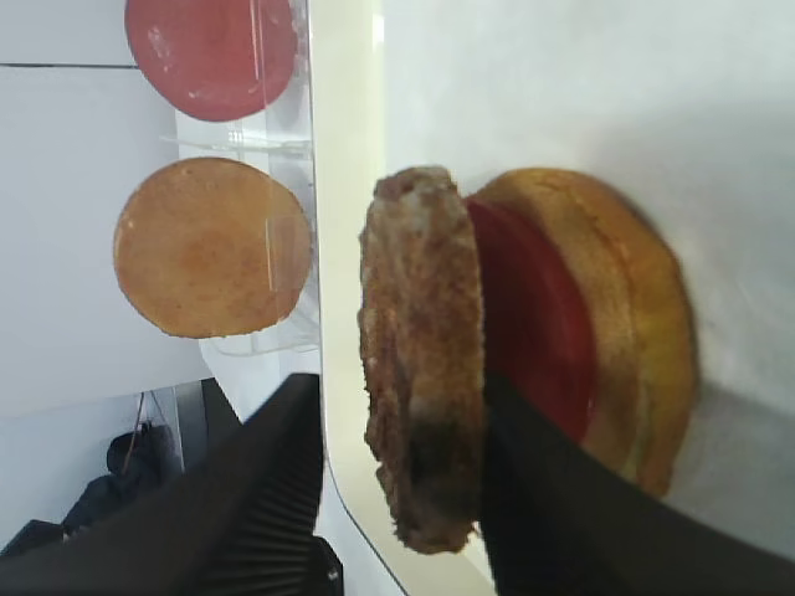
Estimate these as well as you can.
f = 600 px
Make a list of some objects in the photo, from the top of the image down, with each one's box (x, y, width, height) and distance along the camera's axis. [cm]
1. white paper sheet: [385, 0, 410, 556], 12.4 cm
2. red tomato slice: [125, 0, 173, 122], 29.2 cm
3. clear plastic container: [164, 0, 155, 356], 35.2 cm
4. brown burger bun: [472, 169, 225, 326], 12.3 cm
5. red tomato slice: [467, 200, 129, 241], 13.4 cm

